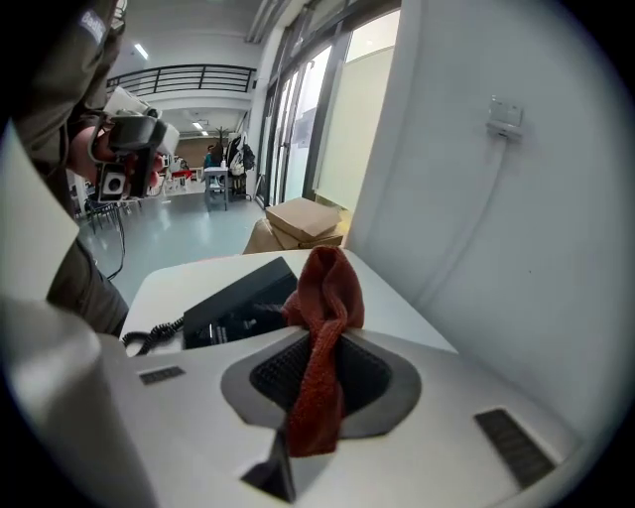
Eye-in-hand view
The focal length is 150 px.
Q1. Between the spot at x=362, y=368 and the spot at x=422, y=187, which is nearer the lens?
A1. the spot at x=362, y=368

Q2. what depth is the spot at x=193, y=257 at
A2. approx. 1.347 meters

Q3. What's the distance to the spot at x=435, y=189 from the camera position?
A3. approx. 0.309 meters

